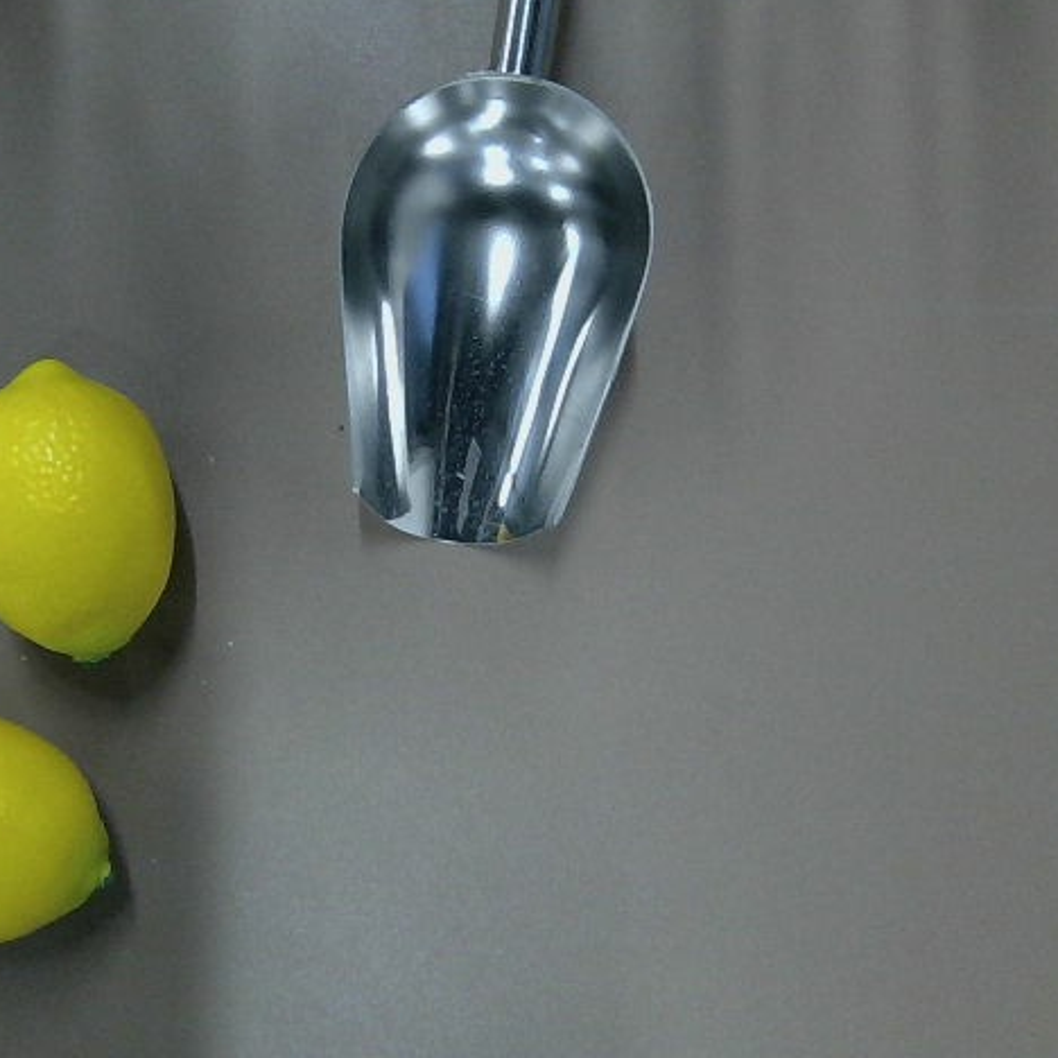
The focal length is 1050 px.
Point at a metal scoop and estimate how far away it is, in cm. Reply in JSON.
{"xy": [496, 215], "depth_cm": 32.9}
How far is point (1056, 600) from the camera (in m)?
0.375
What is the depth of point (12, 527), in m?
0.300
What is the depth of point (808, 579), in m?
0.372
